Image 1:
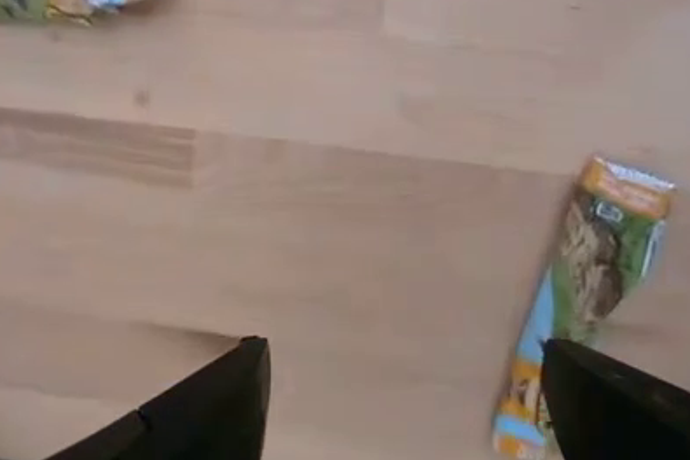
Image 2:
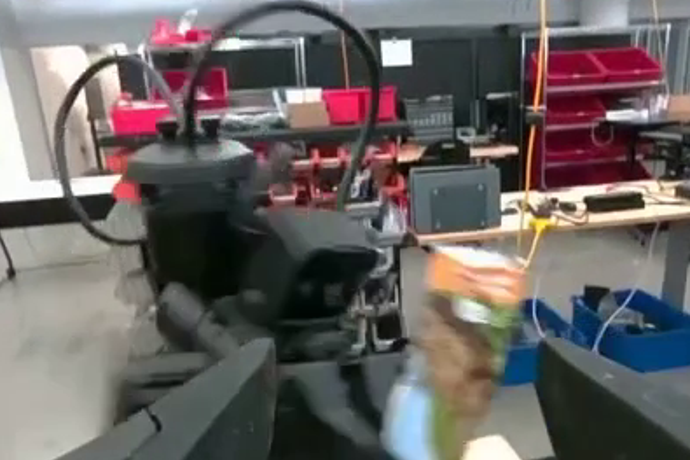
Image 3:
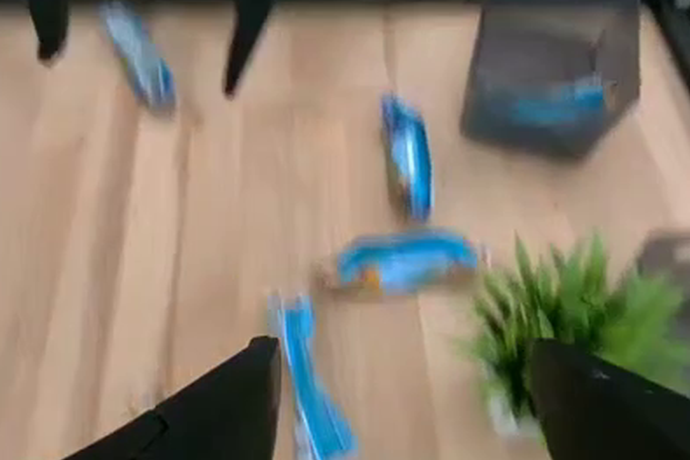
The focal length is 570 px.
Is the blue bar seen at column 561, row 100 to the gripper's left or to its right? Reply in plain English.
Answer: I'd say right.
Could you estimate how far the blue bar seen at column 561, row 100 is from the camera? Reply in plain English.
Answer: 0.481 meters, roughly.
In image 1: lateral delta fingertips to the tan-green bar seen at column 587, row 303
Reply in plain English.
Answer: It's 0.093 meters right.
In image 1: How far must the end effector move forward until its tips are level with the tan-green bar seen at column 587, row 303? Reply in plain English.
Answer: I'd say 0.134 meters.
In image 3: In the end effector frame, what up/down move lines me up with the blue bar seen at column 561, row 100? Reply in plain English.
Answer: 0.017 meters up.
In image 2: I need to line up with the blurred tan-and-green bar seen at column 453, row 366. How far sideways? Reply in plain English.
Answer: About 0.021 meters right, I think.
